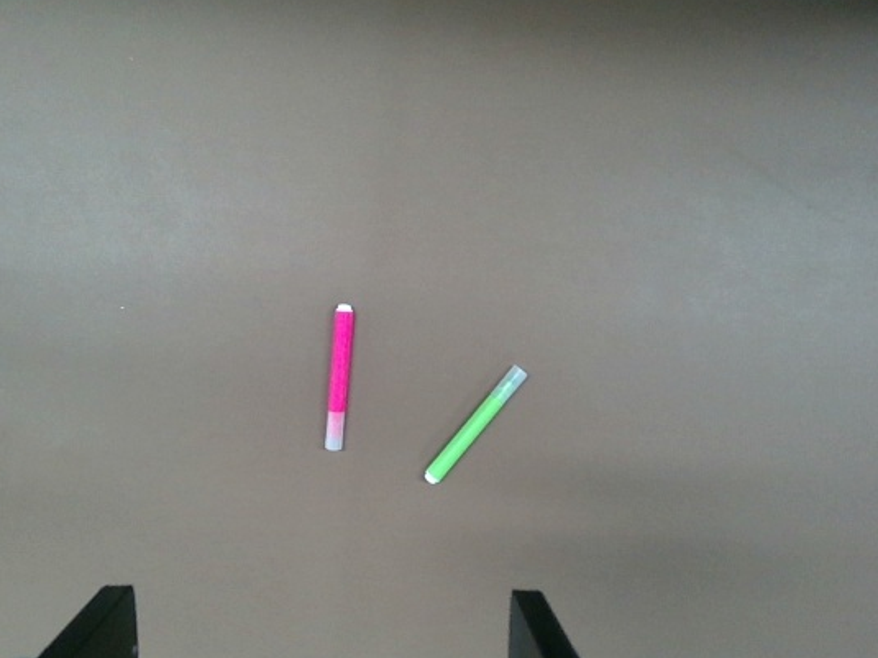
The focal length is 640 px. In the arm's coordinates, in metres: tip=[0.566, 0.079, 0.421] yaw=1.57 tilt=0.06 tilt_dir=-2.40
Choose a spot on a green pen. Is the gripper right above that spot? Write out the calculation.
Green pen: at (493, 404)
Going straight down, the gripper lands at: (373, 404)
Error right in the image ≈ 0.110 m
Error up in the image ≈ 0.001 m
Image right, in the arm's axes = (cos(yaw), sin(yaw)) = (cos(1.57), sin(1.57)) = (0.001, 1.000)
Image up, in the arm's axes = (-sin(yaw), cos(yaw)) = (-1.000, 0.001)
Move = error right × image right + error up × image up = 0.110 × (0.001, 1.000) + 0.001 × (-1.000, 0.001) = (-0.001, 0.110) m
Goal = tip + move = (0.566, 0.079) + (-0.001, 0.110) = (0.565, 0.189) m
Distance to move = √((-0.001)² + 0.110²) = 0.110 m
Lined up (within 0.02 m)? 0.110 ≥ 0.02, so no
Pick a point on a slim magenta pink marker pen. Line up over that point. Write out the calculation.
Slim magenta pink marker pen: at (343, 314)
Going straight down, the gripper lands at: (373, 404)
Error right in the image ≈ -0.025 m
Error up in the image ≈ 0.084 m
Image right, in the arm's axes = (cos(yaw), sin(yaw)) = (cos(1.57), sin(1.57)) = (0.001, 1.000)
Image up, in the arm's axes = (-sin(yaw), cos(yaw)) = (-1.000, 0.001)
Move = error right × image right + error up × image up = -0.025 × (0.001, 1.000) + 0.084 × (-1.000, 0.001) = (-0.084, -0.025) m
Goal = tip + move = (0.566, 0.079) + (-0.084, -0.025) = (0.482, 0.054) m
Distance to move = √((-0.084)² + (-0.025)²) = 0.088 m
Lined up to begin with (within 0.02 m)? 0.088 ≥ 0.02, so no
